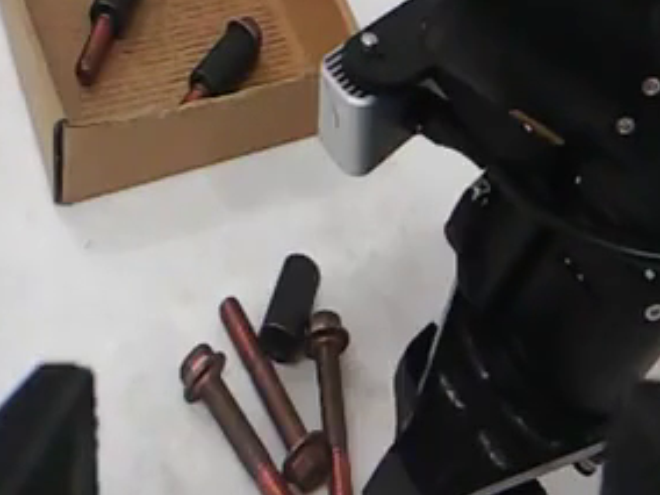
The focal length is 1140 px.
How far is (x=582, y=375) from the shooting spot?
0.950ft

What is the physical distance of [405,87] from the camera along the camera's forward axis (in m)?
0.27

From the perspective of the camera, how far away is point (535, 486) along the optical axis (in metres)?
0.34

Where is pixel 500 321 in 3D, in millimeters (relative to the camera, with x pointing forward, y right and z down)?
(294, 43, 19)

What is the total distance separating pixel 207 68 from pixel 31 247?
0.10 meters

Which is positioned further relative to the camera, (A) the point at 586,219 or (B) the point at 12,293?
(B) the point at 12,293

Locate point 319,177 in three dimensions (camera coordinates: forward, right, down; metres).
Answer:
(0.469, -0.004, -0.029)

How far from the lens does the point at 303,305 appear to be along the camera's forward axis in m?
0.42

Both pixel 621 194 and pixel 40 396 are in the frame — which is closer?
pixel 40 396

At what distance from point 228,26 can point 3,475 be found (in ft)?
1.33

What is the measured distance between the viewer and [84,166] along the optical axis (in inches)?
16.88

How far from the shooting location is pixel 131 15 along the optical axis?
0.50 m

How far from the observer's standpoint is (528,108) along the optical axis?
0.24 m

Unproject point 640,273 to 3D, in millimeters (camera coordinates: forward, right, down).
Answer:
(261, 70, 6)

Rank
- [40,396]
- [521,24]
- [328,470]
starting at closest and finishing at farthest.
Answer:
[40,396], [521,24], [328,470]

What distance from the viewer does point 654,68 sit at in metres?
0.23

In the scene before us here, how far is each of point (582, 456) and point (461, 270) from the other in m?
0.06

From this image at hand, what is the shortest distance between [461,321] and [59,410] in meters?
0.21

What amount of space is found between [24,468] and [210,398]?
0.30 meters

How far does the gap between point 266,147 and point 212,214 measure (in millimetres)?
39

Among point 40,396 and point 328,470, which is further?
point 328,470

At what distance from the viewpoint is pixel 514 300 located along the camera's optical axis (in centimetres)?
28.6

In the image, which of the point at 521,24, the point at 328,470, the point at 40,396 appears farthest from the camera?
the point at 328,470
